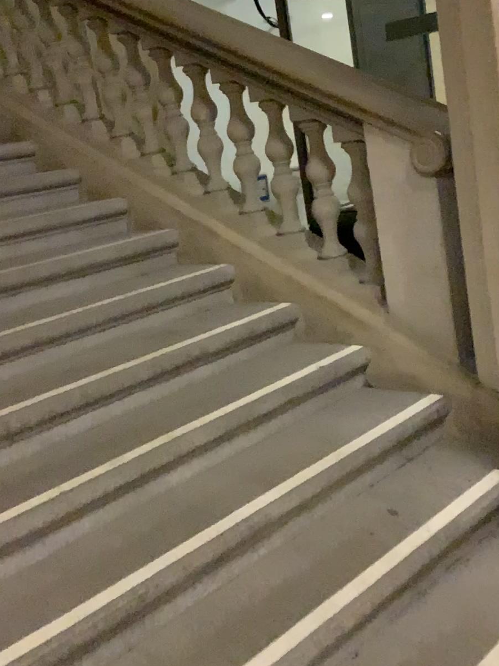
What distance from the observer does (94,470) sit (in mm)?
2471

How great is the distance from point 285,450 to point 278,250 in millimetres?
1042

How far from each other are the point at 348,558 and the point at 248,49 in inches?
79.8

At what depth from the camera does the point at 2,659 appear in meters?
1.86

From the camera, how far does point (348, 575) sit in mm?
2323

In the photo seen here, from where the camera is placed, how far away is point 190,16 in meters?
3.61

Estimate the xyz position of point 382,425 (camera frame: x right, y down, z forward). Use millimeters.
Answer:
(429, 298, 2873)

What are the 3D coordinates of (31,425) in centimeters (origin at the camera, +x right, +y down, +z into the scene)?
(-65, 27, 266)

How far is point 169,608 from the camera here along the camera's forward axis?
7.27 feet

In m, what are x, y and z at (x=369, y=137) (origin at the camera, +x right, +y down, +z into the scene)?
(0.42, -0.68, 3.04)

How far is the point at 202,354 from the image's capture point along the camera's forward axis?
125 inches

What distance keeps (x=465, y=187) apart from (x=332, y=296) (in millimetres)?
854

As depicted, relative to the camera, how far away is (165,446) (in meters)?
2.66

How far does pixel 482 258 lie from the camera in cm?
252

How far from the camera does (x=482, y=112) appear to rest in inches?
95.8

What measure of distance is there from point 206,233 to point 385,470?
1408 mm

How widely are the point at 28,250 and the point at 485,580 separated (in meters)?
2.16

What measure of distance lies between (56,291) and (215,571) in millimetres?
1426
